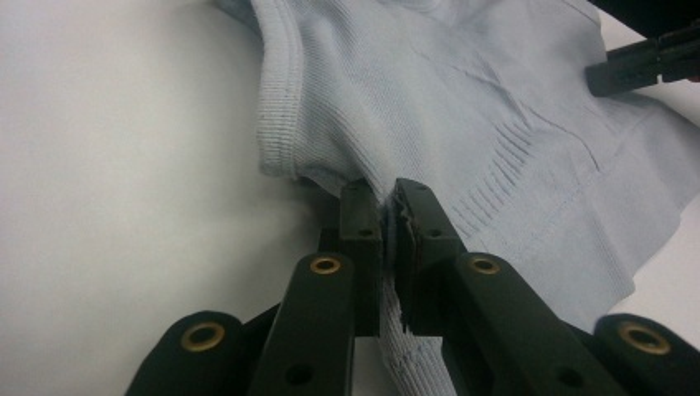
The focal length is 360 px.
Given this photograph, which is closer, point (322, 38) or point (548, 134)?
point (322, 38)

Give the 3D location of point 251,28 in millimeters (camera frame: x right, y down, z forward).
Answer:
(-62, -107, 225)

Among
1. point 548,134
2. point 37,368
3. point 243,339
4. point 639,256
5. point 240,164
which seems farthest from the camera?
point 548,134

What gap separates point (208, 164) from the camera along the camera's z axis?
0.16m

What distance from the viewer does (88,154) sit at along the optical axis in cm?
15.1

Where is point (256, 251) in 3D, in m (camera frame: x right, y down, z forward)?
(-0.038, 0.021, 0.145)

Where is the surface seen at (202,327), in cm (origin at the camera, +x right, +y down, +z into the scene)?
(-2.5, 2.2, 6.1)

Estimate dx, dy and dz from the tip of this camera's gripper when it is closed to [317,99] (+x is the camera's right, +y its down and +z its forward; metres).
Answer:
(-0.020, -0.041, 0.006)

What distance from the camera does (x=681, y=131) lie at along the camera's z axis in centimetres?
27.2

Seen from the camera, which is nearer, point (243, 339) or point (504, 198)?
point (243, 339)

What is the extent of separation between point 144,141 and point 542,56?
0.26 meters

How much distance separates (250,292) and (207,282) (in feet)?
0.05

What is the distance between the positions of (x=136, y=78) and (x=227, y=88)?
0.145 feet

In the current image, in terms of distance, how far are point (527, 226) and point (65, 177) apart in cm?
20.9

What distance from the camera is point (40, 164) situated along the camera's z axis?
0.14 m

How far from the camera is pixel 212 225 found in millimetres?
147

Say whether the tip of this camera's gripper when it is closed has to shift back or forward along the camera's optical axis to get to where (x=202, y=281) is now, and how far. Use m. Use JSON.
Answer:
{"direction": "forward", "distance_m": 0.020}

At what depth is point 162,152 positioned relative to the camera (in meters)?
0.16

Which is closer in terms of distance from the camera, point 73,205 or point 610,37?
point 73,205

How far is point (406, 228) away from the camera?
0.09 m

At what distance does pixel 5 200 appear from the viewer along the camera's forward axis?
133 millimetres

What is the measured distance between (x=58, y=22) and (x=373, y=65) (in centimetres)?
17.3

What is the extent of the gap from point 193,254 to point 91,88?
0.342 ft

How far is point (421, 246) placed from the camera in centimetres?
8.0

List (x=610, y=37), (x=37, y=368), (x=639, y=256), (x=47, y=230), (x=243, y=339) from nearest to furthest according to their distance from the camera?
(x=243, y=339), (x=37, y=368), (x=47, y=230), (x=639, y=256), (x=610, y=37)

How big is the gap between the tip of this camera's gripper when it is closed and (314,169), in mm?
32

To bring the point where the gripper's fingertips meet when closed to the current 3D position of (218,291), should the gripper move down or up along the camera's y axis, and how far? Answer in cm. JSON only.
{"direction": "down", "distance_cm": 2.7}
